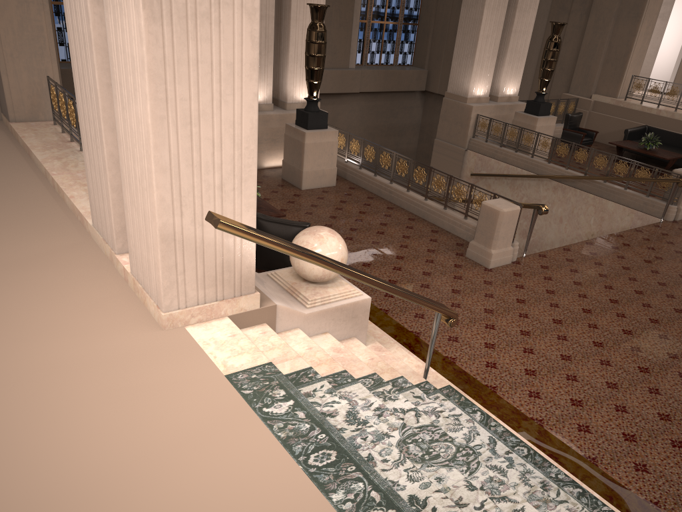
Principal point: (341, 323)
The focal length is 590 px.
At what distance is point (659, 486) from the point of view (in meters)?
4.55

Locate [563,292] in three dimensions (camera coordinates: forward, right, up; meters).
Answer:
(7.43, 2.81, 0.39)

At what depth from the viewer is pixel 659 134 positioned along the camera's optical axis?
14.4 m

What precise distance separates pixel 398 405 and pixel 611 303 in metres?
4.34

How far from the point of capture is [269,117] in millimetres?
10533

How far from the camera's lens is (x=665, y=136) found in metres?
14.3

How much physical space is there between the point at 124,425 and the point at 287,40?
360 inches

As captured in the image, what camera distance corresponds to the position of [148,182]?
3.64m

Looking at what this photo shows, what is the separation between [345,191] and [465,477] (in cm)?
736

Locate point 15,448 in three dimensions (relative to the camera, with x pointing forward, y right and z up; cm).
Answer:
(297, -165, -63)

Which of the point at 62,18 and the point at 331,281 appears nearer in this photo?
the point at 331,281

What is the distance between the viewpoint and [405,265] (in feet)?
25.3

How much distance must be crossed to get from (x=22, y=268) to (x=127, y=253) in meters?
0.81

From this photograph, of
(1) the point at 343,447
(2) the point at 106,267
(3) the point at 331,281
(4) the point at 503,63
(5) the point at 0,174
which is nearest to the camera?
(1) the point at 343,447

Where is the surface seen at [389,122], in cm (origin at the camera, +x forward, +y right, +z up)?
(2131, 178, 730)

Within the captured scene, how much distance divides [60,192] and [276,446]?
4.28 meters

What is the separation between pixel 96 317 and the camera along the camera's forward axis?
13.5 ft

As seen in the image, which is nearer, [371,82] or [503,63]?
[503,63]

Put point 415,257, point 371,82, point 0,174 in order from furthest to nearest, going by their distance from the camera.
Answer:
1. point 371,82
2. point 415,257
3. point 0,174

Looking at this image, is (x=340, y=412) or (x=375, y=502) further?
(x=340, y=412)

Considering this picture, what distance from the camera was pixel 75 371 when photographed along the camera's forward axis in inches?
140

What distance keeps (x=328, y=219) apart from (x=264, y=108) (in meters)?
3.14

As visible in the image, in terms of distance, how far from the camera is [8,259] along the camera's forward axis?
15.6 feet
